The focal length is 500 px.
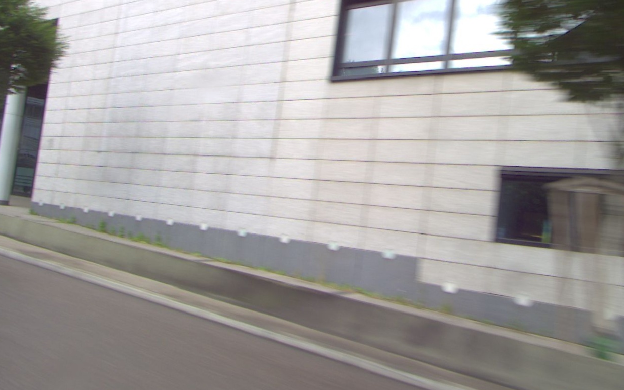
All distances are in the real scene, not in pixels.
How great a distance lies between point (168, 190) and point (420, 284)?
878 cm

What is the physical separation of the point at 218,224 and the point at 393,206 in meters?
5.47

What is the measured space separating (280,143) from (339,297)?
4.66 m

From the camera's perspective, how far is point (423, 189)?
10.7m

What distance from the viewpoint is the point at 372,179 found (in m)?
11.5

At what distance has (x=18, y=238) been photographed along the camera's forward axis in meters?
10.4

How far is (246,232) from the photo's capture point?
1357 centimetres

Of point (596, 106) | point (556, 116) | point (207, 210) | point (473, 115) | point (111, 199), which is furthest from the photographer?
point (111, 199)

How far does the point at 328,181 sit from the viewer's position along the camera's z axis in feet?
40.0

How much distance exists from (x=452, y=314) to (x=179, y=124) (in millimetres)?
10098

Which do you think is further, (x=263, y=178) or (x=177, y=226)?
(x=177, y=226)

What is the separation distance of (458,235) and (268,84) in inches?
264

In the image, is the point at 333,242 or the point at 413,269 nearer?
the point at 413,269

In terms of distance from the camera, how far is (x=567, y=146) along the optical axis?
355 inches

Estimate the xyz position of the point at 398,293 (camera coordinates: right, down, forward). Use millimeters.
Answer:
(1899, 2083, 10703)

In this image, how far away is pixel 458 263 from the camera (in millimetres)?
10248

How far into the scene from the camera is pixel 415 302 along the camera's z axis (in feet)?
34.2

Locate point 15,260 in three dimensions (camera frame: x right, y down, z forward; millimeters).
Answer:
(-4871, 1058, 8685)

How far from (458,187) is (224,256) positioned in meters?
6.86

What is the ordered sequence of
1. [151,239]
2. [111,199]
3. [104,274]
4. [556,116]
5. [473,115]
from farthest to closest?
[111,199] > [151,239] > [473,115] > [556,116] > [104,274]

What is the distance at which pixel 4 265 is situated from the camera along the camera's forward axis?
8195 mm

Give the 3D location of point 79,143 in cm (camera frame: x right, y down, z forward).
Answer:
(-836, -180, 1898)

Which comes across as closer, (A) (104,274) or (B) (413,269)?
(A) (104,274)
